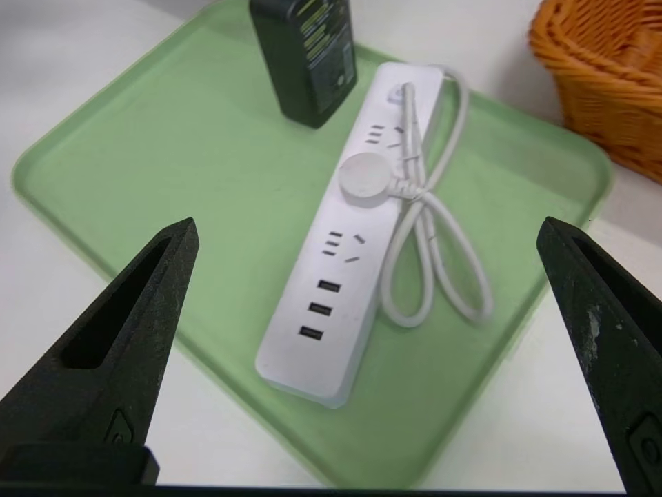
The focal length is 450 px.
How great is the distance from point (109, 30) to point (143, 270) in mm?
459

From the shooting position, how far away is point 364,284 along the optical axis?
24.5 centimetres

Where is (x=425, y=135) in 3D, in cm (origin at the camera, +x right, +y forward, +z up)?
(6.2, 29.2, 7.3)

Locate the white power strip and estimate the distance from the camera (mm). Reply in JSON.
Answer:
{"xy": [344, 255], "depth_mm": 255}

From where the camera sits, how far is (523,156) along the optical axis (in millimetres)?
310

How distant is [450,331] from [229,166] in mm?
201

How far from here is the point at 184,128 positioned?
0.366 meters

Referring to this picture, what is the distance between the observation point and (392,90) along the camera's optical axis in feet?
1.010

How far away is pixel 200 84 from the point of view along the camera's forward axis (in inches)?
15.30

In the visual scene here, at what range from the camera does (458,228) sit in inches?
9.76

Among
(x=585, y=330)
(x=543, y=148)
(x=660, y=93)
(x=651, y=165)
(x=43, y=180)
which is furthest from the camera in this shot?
(x=43, y=180)

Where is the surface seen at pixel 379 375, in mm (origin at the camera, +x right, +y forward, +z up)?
(27, 251, -71)

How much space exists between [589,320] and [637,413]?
0.021 m

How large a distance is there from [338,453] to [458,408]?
68 millimetres

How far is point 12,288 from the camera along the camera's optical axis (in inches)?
12.32

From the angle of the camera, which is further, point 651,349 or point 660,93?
point 660,93

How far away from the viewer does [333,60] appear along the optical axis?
12.39 inches

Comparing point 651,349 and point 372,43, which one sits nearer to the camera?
point 651,349

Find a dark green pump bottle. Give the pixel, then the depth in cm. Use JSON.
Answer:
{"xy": [305, 52], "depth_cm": 28.6}
